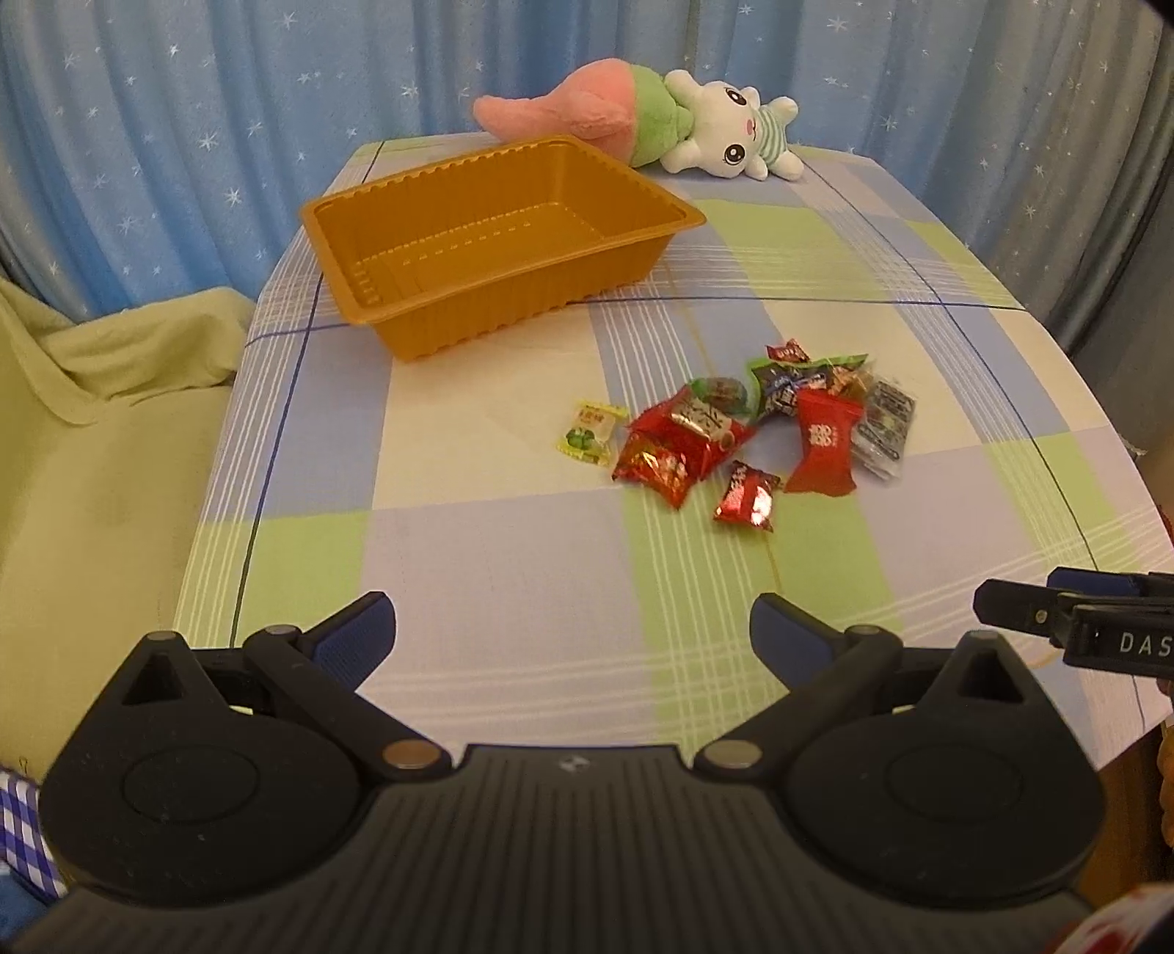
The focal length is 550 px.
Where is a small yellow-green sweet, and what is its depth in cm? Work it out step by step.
Location: (591, 434)
Opposite edges: (582, 461), (605, 404)
Size in the image = sqrt((605 - 582)^2 + (461 - 404)^2) = 61 px
Physical size: about 4.0 cm
Distance from the camera = focal length * physical size / size in the image = 550 * 4.0 / 61 = 36.1 cm
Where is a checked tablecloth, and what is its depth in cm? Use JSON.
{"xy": [514, 573], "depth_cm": 28.6}
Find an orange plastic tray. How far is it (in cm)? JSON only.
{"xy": [412, 327], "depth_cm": 33.9}
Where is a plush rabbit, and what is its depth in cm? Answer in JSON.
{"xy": [723, 133], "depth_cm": 52.8}
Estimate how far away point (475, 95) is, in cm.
67.4
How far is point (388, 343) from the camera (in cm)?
34.8
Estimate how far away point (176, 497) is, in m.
0.71
